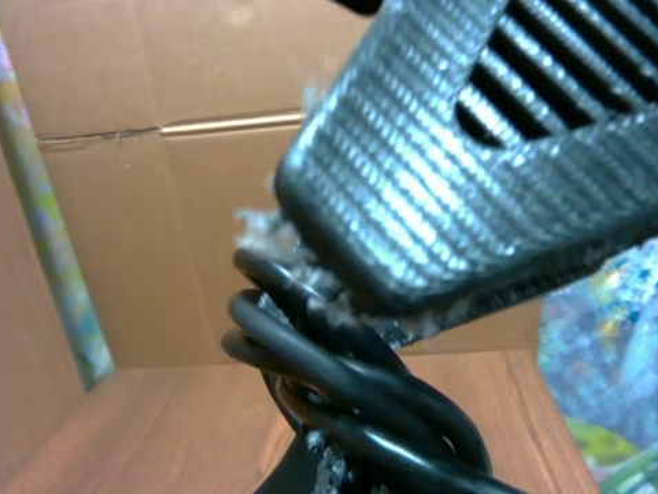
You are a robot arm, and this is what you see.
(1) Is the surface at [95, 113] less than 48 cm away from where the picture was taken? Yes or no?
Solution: no
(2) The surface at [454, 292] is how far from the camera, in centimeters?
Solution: 3 cm
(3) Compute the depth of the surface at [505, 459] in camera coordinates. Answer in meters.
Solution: 0.56 m
